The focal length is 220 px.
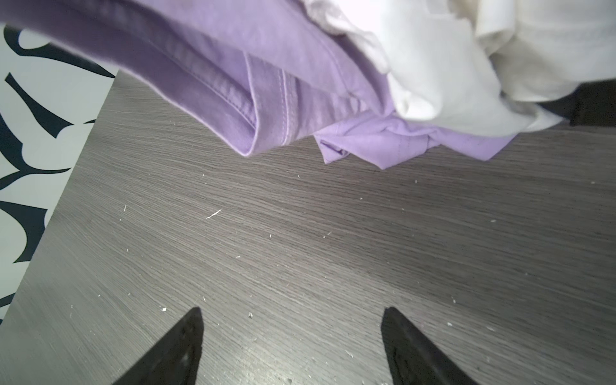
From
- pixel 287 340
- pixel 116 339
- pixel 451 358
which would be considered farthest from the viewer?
pixel 116 339

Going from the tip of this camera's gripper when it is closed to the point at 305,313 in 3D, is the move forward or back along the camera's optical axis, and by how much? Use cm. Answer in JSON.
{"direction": "forward", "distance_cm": 8.8}

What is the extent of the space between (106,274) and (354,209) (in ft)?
1.211

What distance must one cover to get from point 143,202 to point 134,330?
15.9 centimetres

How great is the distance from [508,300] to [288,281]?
0.498 ft

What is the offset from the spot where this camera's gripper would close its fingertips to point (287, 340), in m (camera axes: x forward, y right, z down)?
(0.088, -0.007, 0.067)

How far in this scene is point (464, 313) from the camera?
14.0 centimetres

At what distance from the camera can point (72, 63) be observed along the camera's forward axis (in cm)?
46.6

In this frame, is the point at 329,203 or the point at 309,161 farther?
the point at 309,161

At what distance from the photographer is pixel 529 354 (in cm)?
12.4

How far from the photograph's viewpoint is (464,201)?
0.507 feet

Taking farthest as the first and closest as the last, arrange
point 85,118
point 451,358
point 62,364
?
point 85,118 > point 62,364 > point 451,358

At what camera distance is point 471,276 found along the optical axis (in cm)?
14.3

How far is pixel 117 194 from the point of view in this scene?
36.3 centimetres

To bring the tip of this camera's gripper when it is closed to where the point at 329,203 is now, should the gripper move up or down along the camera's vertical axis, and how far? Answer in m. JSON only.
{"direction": "up", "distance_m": 0.041}

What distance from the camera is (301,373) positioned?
6.75 inches

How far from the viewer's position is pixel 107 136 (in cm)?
43.9

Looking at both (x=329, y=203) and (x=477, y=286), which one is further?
(x=329, y=203)

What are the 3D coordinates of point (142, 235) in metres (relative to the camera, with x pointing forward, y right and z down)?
(0.304, -0.216, 0.057)

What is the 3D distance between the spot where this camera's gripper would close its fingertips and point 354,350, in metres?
0.099

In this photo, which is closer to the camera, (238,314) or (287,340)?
(287,340)

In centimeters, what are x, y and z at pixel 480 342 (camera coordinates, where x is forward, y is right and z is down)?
(13.3, 11.4, 8.7)

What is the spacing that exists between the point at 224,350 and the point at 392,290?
16.4 centimetres

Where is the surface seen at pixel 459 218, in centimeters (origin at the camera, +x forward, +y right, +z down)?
(15.4, 11.6, 1.7)

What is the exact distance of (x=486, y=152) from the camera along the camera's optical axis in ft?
0.502

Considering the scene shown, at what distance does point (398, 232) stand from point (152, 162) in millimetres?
358

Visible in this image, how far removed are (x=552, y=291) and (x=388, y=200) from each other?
0.102 meters
